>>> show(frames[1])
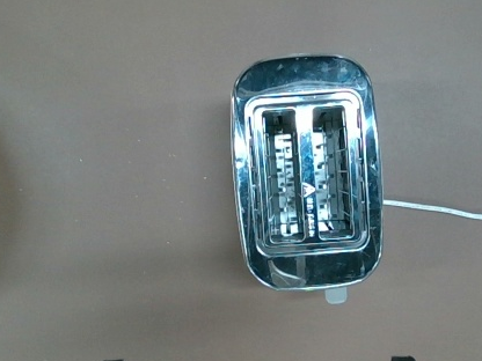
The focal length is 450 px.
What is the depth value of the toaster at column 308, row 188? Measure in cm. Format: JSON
{"value_cm": 47.0}
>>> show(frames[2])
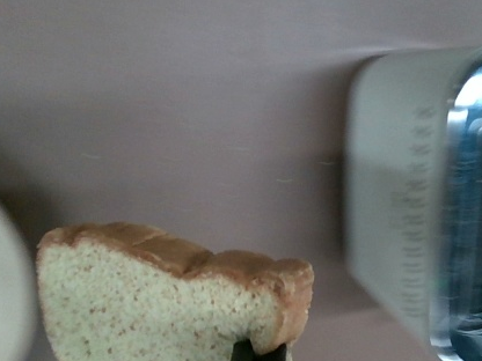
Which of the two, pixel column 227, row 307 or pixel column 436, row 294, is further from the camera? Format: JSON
{"value": "pixel column 436, row 294"}
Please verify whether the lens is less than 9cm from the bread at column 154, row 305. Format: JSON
{"value": false}
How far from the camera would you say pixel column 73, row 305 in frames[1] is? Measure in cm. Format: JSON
{"value_cm": 67.7}
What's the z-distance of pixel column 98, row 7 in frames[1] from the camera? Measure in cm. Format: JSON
{"value_cm": 66.4}
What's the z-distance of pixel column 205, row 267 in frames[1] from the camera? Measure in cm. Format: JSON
{"value_cm": 65.8}
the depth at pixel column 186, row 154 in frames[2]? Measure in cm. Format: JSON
{"value_cm": 42.1}
